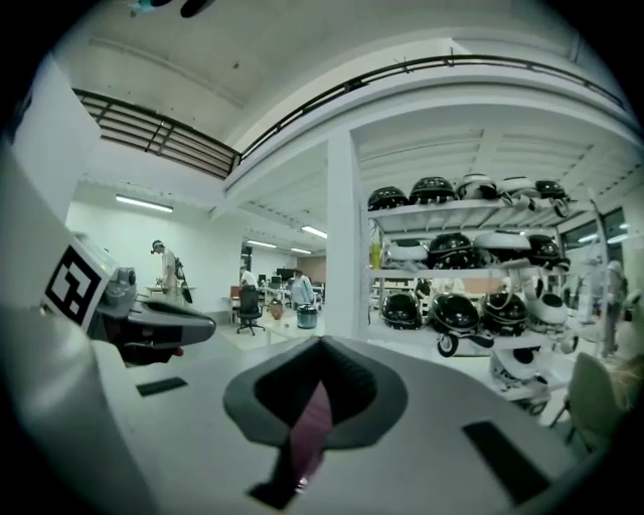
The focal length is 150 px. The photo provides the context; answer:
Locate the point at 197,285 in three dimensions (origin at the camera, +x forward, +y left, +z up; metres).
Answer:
(2.930, 2.907, -0.612)

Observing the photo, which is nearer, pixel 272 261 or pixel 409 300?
pixel 409 300

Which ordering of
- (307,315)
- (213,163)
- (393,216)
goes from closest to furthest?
(393,216)
(307,315)
(213,163)

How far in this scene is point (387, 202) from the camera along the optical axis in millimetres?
945

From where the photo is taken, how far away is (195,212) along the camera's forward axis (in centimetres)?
288.5

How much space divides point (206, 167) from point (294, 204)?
74.18 inches

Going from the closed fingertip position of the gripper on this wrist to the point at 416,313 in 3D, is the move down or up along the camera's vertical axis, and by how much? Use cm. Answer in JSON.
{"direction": "down", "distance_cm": 34.6}

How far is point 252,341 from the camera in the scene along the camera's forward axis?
8.829 feet

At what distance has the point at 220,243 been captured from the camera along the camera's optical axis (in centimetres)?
344.8

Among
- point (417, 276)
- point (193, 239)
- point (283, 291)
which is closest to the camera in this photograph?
point (417, 276)

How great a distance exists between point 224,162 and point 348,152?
110.12 inches

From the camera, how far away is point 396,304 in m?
1.042

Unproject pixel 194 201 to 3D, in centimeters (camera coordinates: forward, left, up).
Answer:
(250.0, 266.1, 119.8)

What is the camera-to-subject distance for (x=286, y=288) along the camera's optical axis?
5.668 m

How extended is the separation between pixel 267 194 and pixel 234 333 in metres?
3.045

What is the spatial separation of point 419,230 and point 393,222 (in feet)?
1.282

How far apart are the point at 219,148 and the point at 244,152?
51.2 cm

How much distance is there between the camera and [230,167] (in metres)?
2.549

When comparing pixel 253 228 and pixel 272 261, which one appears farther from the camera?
pixel 272 261

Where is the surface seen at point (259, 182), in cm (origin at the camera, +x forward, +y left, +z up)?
(188.5, 87.7, 106.3)

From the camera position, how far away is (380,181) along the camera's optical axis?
218.6cm

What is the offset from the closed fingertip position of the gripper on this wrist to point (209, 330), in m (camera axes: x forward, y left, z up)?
(0.036, 0.124, -0.030)

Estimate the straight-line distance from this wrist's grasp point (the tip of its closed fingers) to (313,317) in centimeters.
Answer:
173.5

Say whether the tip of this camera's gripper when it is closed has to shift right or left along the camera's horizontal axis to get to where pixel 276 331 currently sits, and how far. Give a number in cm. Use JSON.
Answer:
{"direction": "left", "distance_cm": 50.9}

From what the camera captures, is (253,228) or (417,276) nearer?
(417,276)

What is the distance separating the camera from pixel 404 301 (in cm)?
104.5

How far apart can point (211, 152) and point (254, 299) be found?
3.347m
